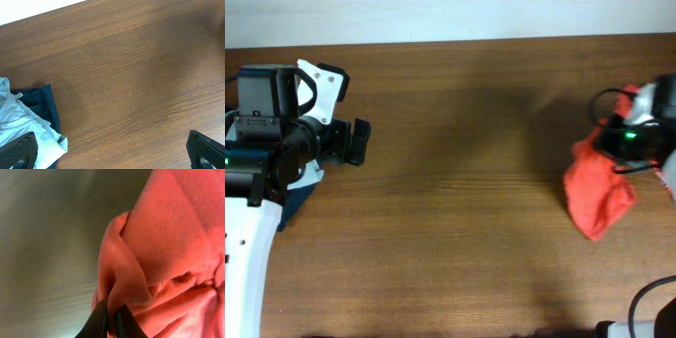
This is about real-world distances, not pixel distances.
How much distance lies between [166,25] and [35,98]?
0.413 m

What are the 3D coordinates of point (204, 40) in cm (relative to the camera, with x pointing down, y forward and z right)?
(-12.6, 44.2, 26.4)

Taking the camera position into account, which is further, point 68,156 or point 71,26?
point 71,26

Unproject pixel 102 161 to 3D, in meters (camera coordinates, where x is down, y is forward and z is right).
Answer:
(0.179, 0.362, -0.025)

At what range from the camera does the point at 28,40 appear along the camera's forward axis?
0.456 meters

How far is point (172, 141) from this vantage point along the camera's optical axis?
0.370m

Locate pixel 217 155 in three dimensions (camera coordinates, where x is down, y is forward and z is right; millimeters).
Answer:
(32, 69, 47)

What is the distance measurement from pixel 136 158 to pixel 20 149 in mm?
332

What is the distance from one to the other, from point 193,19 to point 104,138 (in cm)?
42.9

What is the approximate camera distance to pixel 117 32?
0.455 m

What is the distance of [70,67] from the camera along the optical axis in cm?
42.9

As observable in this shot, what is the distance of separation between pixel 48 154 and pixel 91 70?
0.225m

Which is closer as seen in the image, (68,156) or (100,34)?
(68,156)

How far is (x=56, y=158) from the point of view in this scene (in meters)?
0.297

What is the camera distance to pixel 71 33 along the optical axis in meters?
0.458

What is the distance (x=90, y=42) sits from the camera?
44.9 centimetres

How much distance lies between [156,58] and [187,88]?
11.3 centimetres

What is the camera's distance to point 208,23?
0.456 meters

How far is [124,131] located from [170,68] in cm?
20.7

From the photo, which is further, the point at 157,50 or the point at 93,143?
the point at 157,50

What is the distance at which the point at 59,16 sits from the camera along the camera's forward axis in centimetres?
47.5
